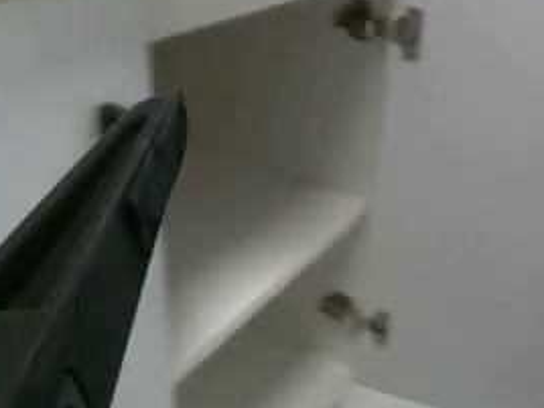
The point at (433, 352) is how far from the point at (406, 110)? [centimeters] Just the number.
35.0
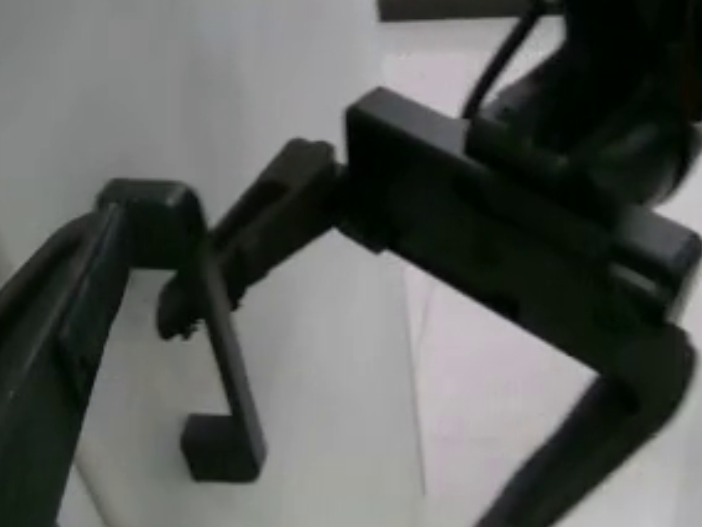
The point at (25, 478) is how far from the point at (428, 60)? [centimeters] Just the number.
162.2
